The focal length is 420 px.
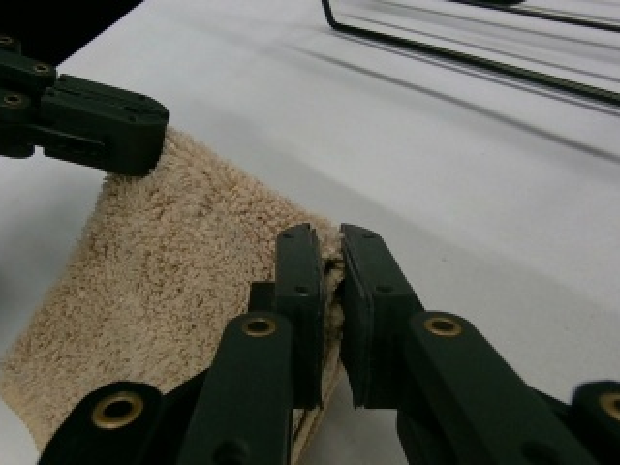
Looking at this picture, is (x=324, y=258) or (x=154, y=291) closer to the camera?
(x=324, y=258)

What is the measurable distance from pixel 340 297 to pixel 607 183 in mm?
125

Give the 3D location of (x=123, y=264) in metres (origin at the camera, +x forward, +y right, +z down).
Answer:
(0.153, -0.069, 0.012)

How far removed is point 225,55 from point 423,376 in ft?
0.893

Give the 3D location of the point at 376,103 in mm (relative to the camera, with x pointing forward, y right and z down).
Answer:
(216, 34, -66)

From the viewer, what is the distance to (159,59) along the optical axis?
0.307 metres

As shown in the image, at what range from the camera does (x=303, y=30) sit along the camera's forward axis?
272mm

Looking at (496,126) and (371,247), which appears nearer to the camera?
(371,247)

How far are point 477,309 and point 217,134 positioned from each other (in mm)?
165

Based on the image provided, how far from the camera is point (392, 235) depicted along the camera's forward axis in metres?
0.171

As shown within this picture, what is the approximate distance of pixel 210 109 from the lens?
0.833ft

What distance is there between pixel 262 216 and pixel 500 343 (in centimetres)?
8.7

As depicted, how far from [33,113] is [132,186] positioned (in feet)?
0.131

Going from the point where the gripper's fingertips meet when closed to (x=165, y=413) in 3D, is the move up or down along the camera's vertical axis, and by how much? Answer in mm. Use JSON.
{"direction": "down", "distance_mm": 18}

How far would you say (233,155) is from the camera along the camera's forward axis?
8.85 inches

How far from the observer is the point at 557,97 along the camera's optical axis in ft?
0.611

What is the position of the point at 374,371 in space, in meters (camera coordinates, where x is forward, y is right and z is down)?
(0.078, 0.012, 0.025)

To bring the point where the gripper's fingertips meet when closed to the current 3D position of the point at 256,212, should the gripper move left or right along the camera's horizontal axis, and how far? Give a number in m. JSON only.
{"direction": "left", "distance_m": 0.019}

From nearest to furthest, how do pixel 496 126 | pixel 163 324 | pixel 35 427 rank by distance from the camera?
pixel 163 324 < pixel 35 427 < pixel 496 126

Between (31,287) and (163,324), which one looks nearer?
(163,324)

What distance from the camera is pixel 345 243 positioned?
0.323ft

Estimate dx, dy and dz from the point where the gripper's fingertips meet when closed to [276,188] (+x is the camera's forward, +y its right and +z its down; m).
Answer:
(0.090, -0.020, -0.028)

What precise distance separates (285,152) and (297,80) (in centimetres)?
5.7

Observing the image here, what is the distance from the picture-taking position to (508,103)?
192 mm

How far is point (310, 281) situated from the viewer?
8.0 centimetres

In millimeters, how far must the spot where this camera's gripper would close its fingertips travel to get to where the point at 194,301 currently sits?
45

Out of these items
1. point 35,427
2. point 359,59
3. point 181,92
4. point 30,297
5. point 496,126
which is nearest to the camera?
point 35,427
